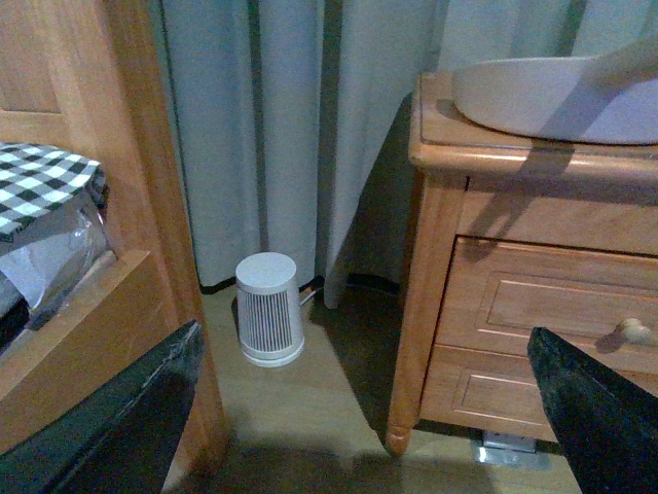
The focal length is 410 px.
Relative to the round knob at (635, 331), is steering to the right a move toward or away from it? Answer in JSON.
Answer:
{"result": "toward"}
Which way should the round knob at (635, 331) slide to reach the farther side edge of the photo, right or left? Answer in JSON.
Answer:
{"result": "left"}
